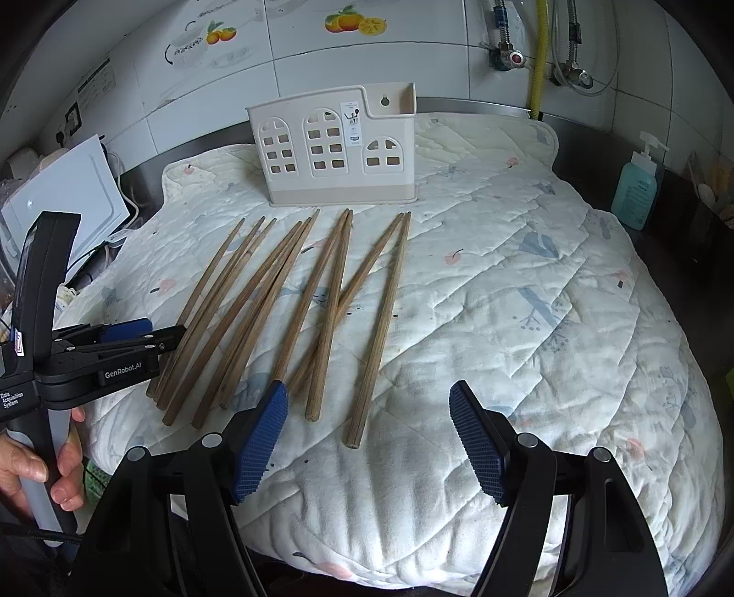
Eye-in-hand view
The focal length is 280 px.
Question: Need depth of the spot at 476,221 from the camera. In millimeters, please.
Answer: 273 mm

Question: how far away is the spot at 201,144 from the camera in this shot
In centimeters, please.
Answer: 41.9 cm

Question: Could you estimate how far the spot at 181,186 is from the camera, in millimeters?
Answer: 462 mm

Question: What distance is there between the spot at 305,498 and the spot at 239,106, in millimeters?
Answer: 590 mm

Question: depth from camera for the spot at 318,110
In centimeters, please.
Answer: 23.9 cm

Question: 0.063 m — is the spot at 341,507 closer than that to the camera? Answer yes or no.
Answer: no

